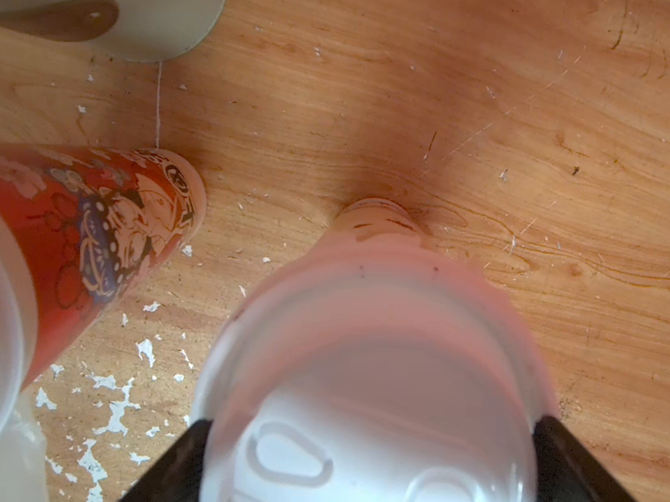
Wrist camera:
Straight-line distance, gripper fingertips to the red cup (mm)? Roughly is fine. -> 125 mm
